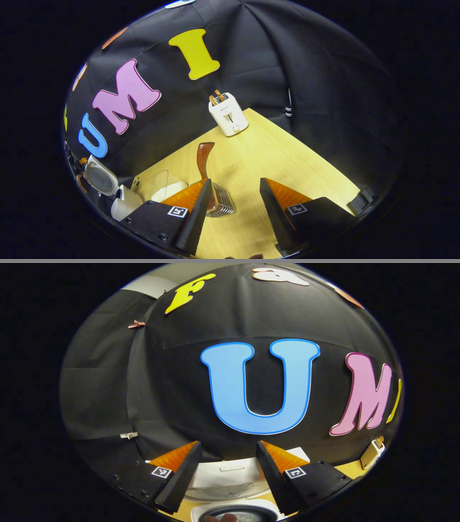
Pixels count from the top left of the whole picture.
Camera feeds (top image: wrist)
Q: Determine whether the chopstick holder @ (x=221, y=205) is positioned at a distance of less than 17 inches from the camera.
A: yes
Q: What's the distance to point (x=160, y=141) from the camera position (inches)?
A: Roughly 23.5 inches.
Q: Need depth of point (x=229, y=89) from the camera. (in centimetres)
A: Looks like 58.1 centimetres.
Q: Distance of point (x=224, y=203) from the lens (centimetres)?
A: 20.9 centimetres or so.
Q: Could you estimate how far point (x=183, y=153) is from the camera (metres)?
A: Roughly 0.613 metres.
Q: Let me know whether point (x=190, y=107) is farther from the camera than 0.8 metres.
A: no
